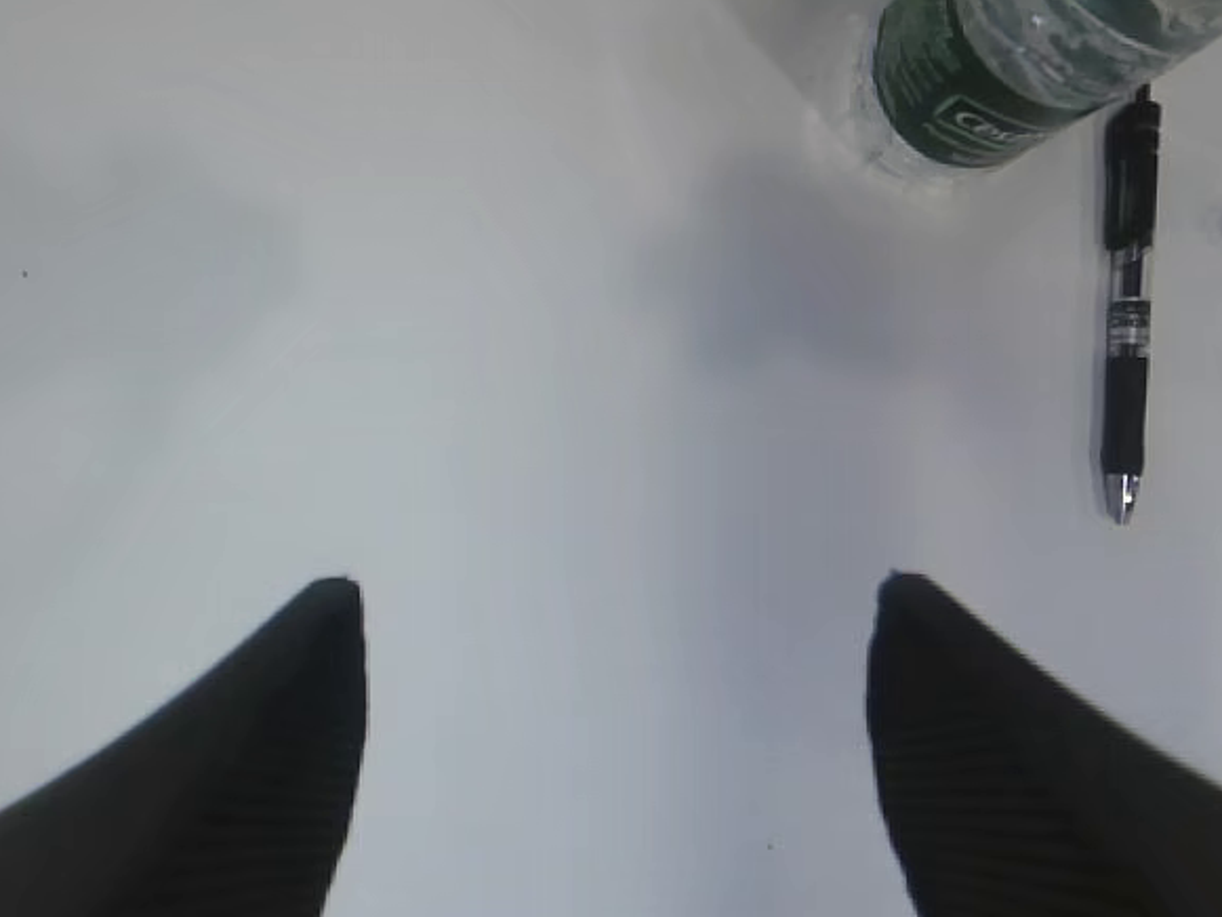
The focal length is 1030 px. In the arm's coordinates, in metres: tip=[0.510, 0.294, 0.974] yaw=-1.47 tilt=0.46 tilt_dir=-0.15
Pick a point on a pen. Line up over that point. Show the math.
Pen: at (1134, 129)
Where the gripper would land: (529, 530)
Error right in the image ~ 0.196 m
Error up in the image ~ 0.132 m
Image right, in the arm's axes = (cos(yaw), sin(yaw)) = (cos(-1.47), sin(-1.47)) = (0.101, -0.995)
Image up, in the arm's axes = (-sin(yaw), cos(yaw)) = (0.995, 0.101)
Move = error right * image right + error up * image up = 0.196 * (0.101, -0.995) + 0.132 * (0.995, 0.101) = (0.151, -0.182) m
Goal = tip + move = (0.510, 0.294) + (0.151, -0.182) = (0.661, 0.112) m
Distance to move = sqrt(0.151**2 + (-0.182)**2) = 0.236 m
Already lined up (within 0.02 m)? 0.236 >= 0.02, so no
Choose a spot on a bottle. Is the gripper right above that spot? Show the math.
Bottle: at (1050, 11)
Where the gripper would land: (529, 530)
Error right in the image ~ 0.111 m
Error up in the image ~ 0.123 m
Image right, in the arm's axes = (cos(yaw), sin(yaw)) = (cos(-1.47), sin(-1.47)) = (0.101, -0.995)
Image up, in the arm's axes = (-sin(yaw), cos(yaw)) = (0.995, 0.101)
Move = error right * image right + error up * image up = 0.111 * (0.101, -0.995) + 0.123 * (0.995, 0.101) = (0.134, -0.098) m
Goal = tip + move = (0.510, 0.294) + (0.134, -0.098) = (0.644, 0.196) m
Distance to move = sqrt(0.134**2 + (-0.098)**2) = 0.166 m
Lined up (within 0.02 m)? 0.166 >= 0.02, so no
